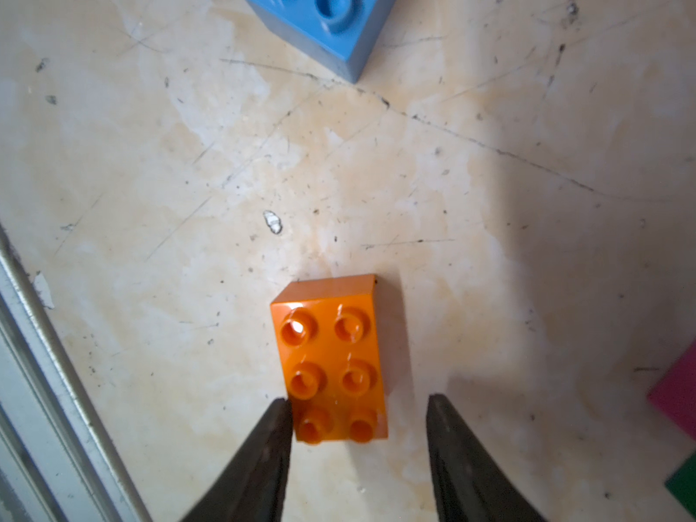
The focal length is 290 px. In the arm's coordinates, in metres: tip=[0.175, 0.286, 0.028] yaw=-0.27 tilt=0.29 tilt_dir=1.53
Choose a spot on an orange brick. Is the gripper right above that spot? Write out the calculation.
Orange brick: at (332, 358)
Going straight down, the gripper lands at: (355, 424)
Gap right in the image ≈ -0.007 m
Gap up in the image ≈ 0.022 m
Image right, in the arm's axes = (cos(yaw), sin(yaw)) = (cos(-0.27), sin(-0.27)) = (0.964, -0.267)
Image up, in the arm's axes = (-sin(yaw), cos(yaw)) = (0.267, 0.964)
Move = gap right × image right + gap up × image up = -0.007 × (0.964, -0.267) + 0.022 × (0.267, 0.964) = (-0.001, 0.023) m
New position = tip + move = (0.175, 0.286) + (-0.001, 0.023) = (0.174, 0.309) m
Distance to move = √((-0.001)² + 0.023²) = 0.023 m
Lined up (within 0.02 m)? 0.023 ≥ 0.02, so no
